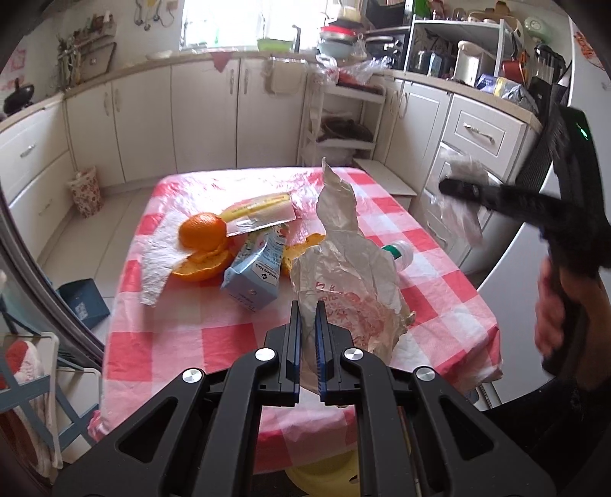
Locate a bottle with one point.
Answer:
(399, 254)

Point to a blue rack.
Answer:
(34,382)

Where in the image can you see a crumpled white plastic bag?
(344,268)

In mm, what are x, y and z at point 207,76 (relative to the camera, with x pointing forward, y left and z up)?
(874, 487, 868)

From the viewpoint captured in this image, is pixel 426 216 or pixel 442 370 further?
pixel 426 216

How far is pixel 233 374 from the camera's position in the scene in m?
0.07

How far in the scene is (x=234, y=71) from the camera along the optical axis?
0.90 meters

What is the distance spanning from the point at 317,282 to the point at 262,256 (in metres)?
0.10

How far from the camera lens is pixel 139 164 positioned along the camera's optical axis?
3.443ft

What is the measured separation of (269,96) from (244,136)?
0.859ft

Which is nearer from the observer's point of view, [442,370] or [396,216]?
[442,370]

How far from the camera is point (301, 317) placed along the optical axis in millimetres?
113

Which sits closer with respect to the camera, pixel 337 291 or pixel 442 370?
pixel 337 291

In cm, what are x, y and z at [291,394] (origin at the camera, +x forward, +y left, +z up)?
(6.6, 0.4, -4.7)

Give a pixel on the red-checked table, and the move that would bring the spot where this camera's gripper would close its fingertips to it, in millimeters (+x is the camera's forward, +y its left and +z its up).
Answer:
[229,344], offset (76, 72, -58)

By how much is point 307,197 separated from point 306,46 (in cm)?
151.2

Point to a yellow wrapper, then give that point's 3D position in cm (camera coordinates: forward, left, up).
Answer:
(260, 214), at (24.8, 4.8, 3.7)

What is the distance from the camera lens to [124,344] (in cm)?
17.3

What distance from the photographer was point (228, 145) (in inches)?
46.31

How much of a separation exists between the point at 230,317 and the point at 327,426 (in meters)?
0.14

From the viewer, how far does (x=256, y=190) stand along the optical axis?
0.43 m

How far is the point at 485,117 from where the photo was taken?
1.692ft

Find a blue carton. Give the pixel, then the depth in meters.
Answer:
(254, 279), 0.207 meters
